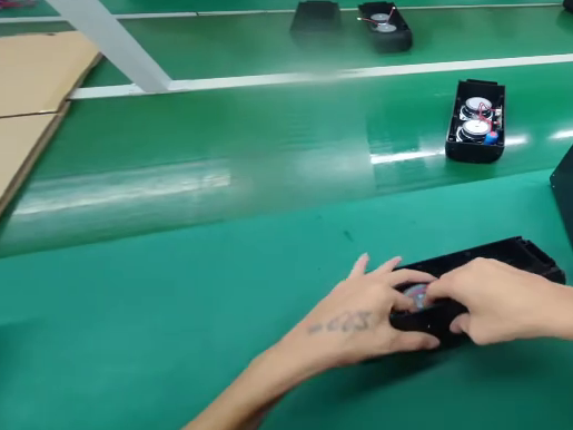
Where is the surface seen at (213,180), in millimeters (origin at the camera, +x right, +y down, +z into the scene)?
(-104, -73, 662)

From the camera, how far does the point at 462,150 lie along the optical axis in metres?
0.508

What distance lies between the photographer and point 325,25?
819 millimetres

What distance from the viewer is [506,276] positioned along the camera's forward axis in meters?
0.291

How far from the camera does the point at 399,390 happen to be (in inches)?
16.57

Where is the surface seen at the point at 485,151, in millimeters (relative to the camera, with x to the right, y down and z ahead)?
(283, -116, 494)

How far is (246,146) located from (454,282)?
505 mm

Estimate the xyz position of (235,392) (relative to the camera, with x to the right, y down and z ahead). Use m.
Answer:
(-0.024, 0.162, 0.350)

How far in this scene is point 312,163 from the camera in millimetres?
636

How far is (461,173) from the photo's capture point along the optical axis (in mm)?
556

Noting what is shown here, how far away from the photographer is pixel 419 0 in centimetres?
93.2

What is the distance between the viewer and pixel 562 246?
420mm

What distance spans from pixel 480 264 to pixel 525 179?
28.6 cm

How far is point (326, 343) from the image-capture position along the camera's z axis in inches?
13.24
